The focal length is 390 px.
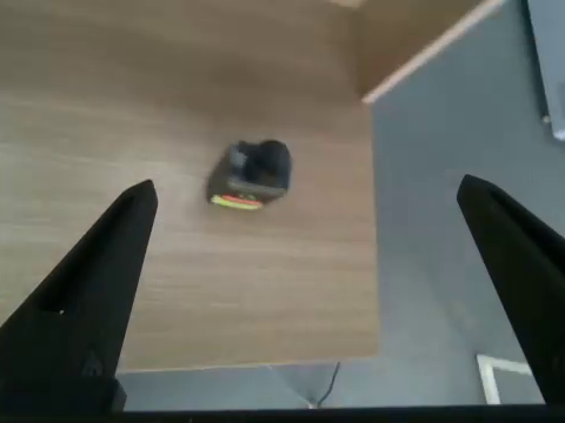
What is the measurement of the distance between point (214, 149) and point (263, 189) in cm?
11.5

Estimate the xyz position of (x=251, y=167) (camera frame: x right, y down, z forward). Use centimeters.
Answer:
(-2.9, -4.1, 35.4)

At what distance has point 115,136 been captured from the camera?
1.329ft

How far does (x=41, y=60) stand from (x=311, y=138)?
1.026 ft

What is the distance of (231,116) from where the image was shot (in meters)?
0.464

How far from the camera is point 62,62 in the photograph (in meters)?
0.389

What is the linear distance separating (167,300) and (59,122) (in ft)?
0.699

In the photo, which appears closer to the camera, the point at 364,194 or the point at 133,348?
the point at 133,348

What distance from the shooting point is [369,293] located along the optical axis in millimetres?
500

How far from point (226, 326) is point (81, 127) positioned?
0.261 meters

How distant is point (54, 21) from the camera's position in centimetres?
38.9

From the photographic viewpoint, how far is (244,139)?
1.535 feet

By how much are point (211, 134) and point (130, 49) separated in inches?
4.96

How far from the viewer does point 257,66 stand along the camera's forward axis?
48.5cm

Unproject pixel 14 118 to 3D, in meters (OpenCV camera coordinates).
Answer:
(-0.262, -0.092, 0.368)

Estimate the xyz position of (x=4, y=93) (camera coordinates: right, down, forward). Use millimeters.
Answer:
(-271, -115, 366)

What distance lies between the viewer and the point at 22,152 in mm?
367

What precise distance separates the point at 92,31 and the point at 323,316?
0.413 metres

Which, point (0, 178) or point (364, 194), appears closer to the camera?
point (0, 178)

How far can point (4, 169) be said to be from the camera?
0.360 m
